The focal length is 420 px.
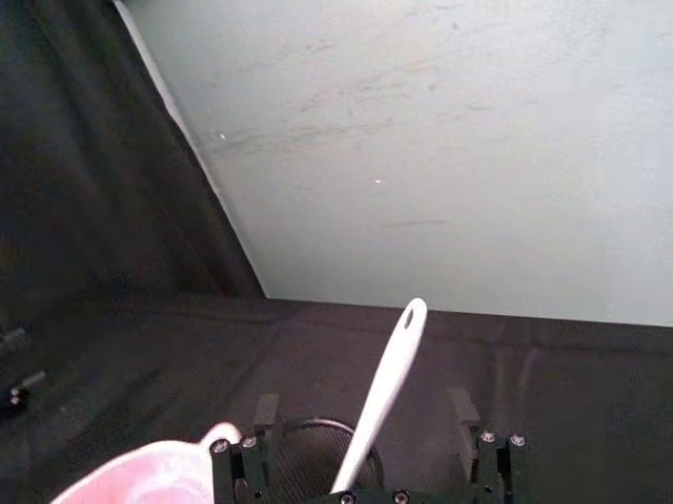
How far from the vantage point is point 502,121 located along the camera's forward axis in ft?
1.99

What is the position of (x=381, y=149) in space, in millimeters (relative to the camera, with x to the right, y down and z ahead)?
(79, -180, 722)

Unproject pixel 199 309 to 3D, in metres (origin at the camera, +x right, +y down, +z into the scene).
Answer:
(-0.208, 0.086, 0.628)

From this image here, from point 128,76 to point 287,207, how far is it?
410 millimetres

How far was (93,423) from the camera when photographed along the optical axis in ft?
1.55

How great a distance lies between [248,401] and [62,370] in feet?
1.18

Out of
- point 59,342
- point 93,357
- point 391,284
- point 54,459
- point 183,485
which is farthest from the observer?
point 391,284

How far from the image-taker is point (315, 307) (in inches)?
20.73

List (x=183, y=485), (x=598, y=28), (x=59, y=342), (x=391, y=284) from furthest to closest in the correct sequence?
1. (x=391, y=284)
2. (x=59, y=342)
3. (x=598, y=28)
4. (x=183, y=485)

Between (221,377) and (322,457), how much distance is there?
25.5cm

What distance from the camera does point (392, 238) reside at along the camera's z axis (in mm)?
816

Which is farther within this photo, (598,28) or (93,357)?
(93,357)

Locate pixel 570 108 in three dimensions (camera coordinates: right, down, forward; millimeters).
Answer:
(319, -196, 559)

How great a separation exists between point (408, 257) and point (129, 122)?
2.079 ft

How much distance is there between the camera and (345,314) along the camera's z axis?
0.49m

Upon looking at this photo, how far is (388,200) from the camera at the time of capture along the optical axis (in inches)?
30.34

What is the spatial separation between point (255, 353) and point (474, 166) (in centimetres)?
44.5

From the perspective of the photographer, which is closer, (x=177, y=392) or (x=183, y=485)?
(x=183, y=485)

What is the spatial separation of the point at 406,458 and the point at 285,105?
0.63m

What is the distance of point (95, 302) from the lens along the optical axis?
2.616 feet

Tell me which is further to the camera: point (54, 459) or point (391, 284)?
point (391, 284)

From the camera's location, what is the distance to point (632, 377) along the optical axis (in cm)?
31.6

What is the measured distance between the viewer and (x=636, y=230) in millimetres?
607
